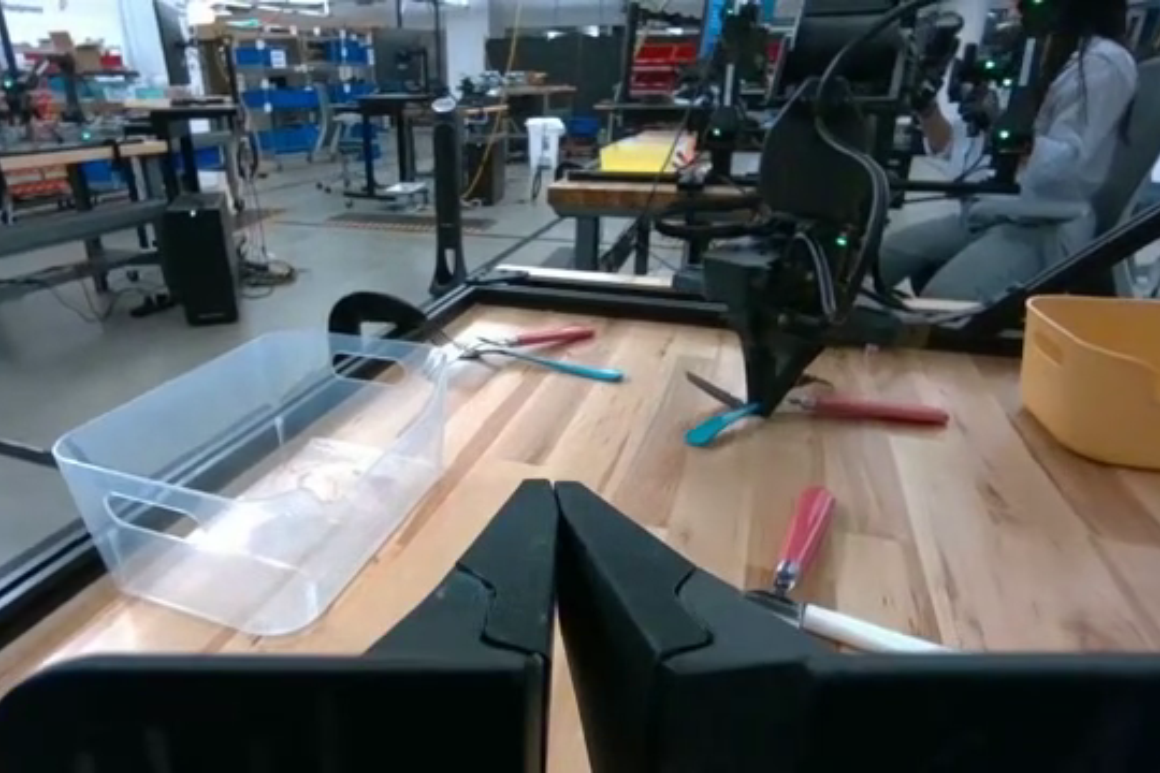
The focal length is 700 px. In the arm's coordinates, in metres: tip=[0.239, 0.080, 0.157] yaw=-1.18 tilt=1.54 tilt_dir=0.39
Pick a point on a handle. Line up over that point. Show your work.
Handle: pixel (701, 436)
Where the gripper would land: below the image
Offset right in the image ≈ 0.134 m
Offset up in the image ≈ 0.359 m
Image right, in the arm's axes = (cos(yaw), sin(yaw)) = (cos(-1.18), sin(-1.18)) = (0.381, -0.925)
Image up, in the arm's axes = (-sin(yaw), cos(yaw)) = (0.925, 0.381)
Move = offset right × image right + offset up × image up = 0.134 × (0.381, -0.925) + 0.359 × (0.925, 0.381) = (0.383, 0.013) m
Target = tip + move = (0.239, 0.080) + (0.383, 0.013) = (0.622, 0.093) m
Distance to move = √(0.383² + 0.013²) = 0.383 m
Already lined up (within 0.02 m)? 0.383 ≥ 0.02, so no
